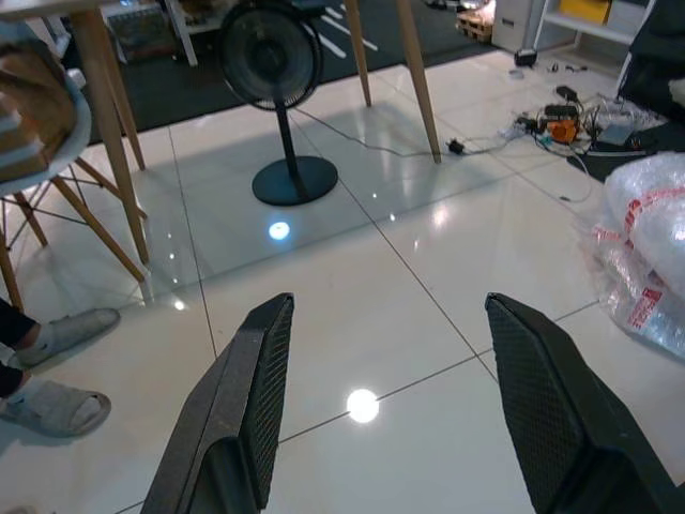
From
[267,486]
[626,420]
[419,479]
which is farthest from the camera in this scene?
[419,479]

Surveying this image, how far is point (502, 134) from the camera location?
154.6 centimetres

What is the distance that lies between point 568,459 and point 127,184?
1.240 meters

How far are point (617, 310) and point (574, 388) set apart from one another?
1.061 metres

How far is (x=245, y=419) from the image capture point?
0.071 meters

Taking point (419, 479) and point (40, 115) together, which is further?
point (40, 115)

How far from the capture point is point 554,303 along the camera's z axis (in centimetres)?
100.6

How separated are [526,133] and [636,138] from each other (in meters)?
0.332

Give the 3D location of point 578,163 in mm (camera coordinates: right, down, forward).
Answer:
(751, -283, 1382)

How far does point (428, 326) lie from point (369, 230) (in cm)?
36.3

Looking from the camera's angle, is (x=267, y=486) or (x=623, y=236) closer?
(x=267, y=486)

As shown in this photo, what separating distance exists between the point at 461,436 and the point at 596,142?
3.669 ft

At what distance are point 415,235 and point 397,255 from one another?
0.096 meters

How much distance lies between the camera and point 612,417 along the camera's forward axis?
0.068 meters

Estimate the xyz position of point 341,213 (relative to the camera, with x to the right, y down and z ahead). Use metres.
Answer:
(0.001, -0.117, 1.321)

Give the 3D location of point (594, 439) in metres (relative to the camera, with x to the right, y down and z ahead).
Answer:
(0.038, 0.028, 0.065)

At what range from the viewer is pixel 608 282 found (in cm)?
100.9

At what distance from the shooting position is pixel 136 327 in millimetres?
1079

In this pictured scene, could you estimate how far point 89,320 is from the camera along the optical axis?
1051 millimetres

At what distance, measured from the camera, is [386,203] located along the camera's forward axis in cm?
133.5

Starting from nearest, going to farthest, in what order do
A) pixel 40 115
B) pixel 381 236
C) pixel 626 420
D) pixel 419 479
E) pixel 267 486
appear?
1. pixel 626 420
2. pixel 267 486
3. pixel 419 479
4. pixel 40 115
5. pixel 381 236

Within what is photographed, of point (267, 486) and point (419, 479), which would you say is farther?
point (419, 479)

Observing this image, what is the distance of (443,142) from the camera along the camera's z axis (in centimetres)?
155.1
